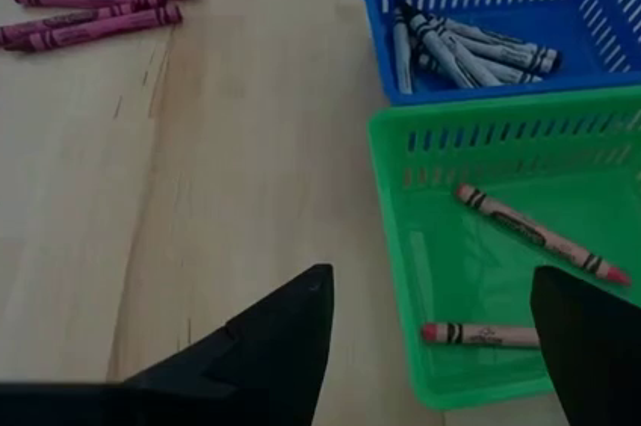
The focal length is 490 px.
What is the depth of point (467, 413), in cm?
20.1
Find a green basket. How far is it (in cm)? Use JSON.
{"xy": [617, 162], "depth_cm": 24.9}
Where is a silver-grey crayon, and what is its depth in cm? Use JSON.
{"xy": [401, 41], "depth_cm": 26.4}
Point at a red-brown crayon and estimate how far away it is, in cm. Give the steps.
Pixel: (153, 18)
Endpoints: (6, 49), (181, 12)
Span in the image = sqrt((181 - 6)**2 + (49 - 12)**2) = 179 px
Physical span ~ 9.3 cm
Depth = focal length * physical span / span in the image = 490 * 9.3 / 179 = 25.5 cm
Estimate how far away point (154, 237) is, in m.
0.224
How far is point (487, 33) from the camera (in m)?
0.279
